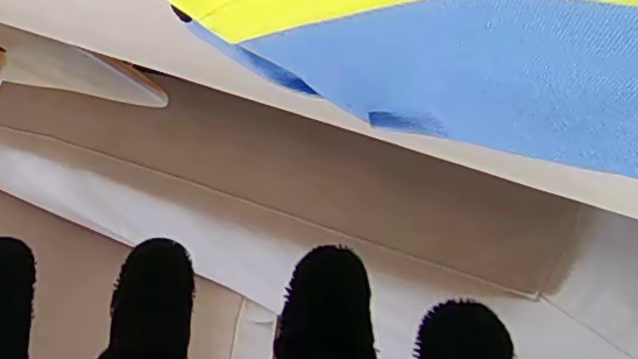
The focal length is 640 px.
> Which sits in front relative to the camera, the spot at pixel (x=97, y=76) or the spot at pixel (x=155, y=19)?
The spot at pixel (x=155, y=19)
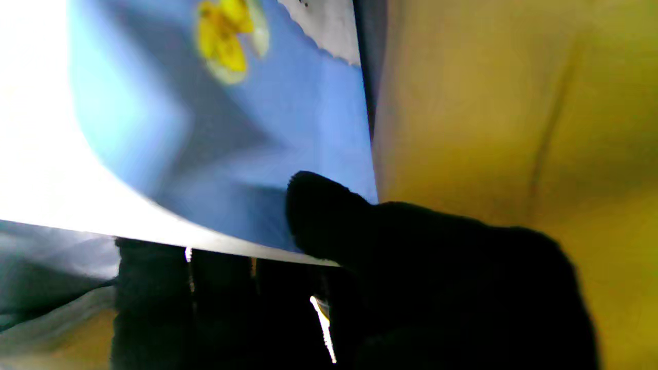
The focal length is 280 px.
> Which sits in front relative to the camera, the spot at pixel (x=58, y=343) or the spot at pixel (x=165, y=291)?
The spot at pixel (x=165, y=291)
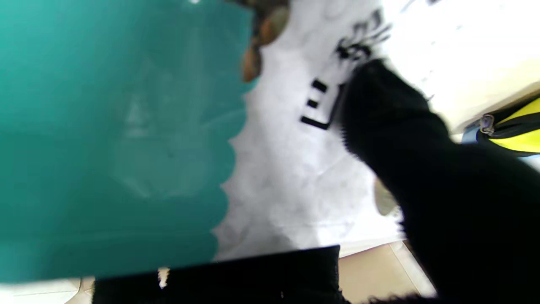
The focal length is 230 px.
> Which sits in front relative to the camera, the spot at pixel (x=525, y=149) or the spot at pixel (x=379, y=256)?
The spot at pixel (x=525, y=149)
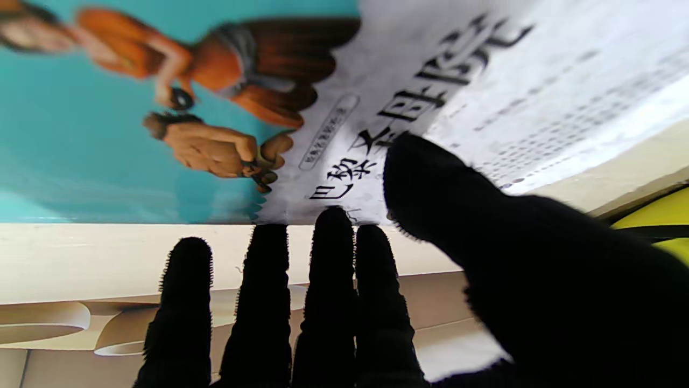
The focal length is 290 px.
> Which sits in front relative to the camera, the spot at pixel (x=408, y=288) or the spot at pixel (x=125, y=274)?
The spot at pixel (x=125, y=274)
